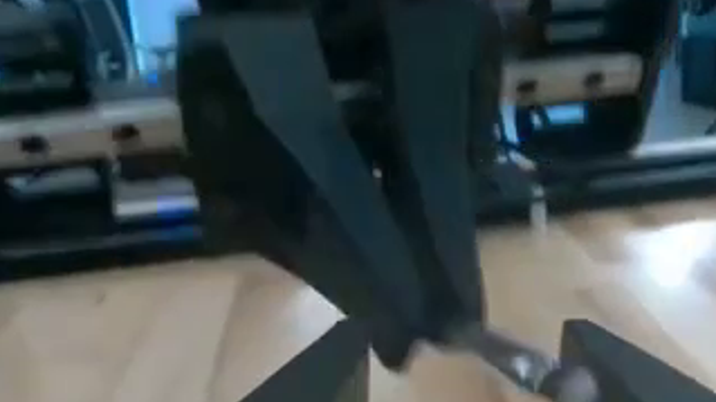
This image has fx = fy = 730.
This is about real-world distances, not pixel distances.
**So how far is the point at <620, 320> from the point at <99, 342>?**
289 millimeters

**I'd like the distance from the camera to the point at <620, 320>.**
375 millimeters

**What is the distance between the point at <625, 214> and the point at <604, 236>, measured point to point?**
51 millimeters

**what depth is the point at <604, 236> at**
490 millimeters

